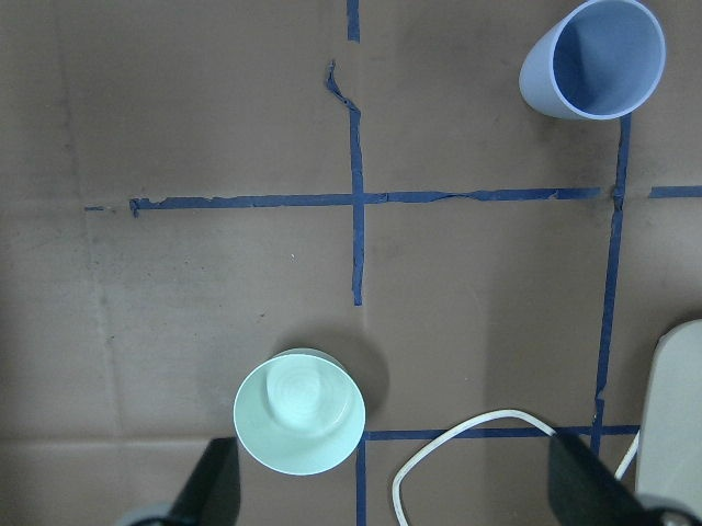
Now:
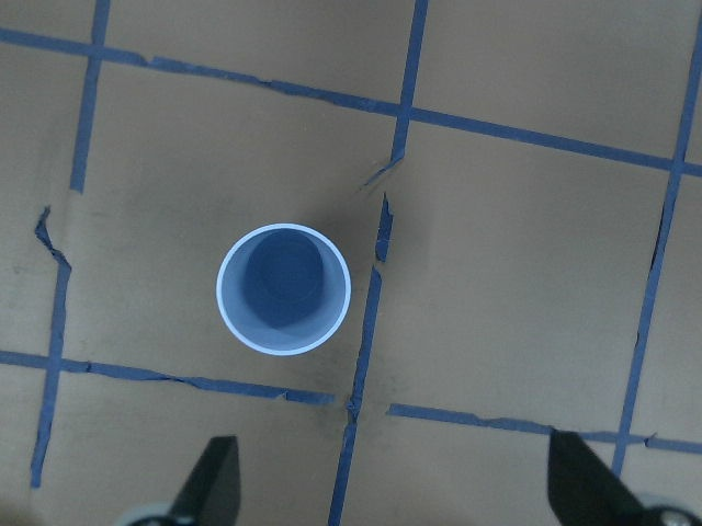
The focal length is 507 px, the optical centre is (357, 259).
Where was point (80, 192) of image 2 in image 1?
[357, 41]
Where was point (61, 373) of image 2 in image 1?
[365, 205]
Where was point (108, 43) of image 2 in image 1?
out of view
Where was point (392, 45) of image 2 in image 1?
out of view
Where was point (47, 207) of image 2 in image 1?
[332, 60]
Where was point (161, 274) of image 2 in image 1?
[437, 103]
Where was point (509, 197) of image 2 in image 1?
out of view
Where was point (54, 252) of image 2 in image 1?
[344, 100]
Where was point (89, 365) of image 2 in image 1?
[387, 195]
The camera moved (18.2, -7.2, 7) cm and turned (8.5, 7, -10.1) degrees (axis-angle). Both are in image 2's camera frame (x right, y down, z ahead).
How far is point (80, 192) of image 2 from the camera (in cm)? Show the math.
Match in image 1: (357, 41)
Lens distortion: small
Corrected for the turn = (357, 41) rotated by (-8.5, -7, 10.1) degrees = (327, 122)
Shift in x = 327 − 80 = 247 px
Pixels from centre = 327 − 357 = -30 px
Depth = (focal length × move right − pixels from centre × move ahead) ÷ shift = (507 × 18.2 − (-30) × 7) ÷ 247 = (9227.4 − (-210)) ÷ 247 = 9437.4 ÷ 247 = 38.2 cm
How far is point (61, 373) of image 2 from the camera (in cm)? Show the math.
Match in image 1: (365, 205)
Lens distortion: small
Corrected for the turn = (365, 205) rotated by (-8.5, -7, 10.1) degrees = (306, 277)
Shift in x = 306 − 61 = 245 px
Pixels from centre = 306 − 357 = -51 px
Depth = (focal length × move right − pixels from centre × move ahead) ÷ shift = (507 × 18.2 − (-51) × 7) ÷ 245 = (9227.4 − (-357)) ÷ 245 = 9584.4 ÷ 245 = 39.1 cm
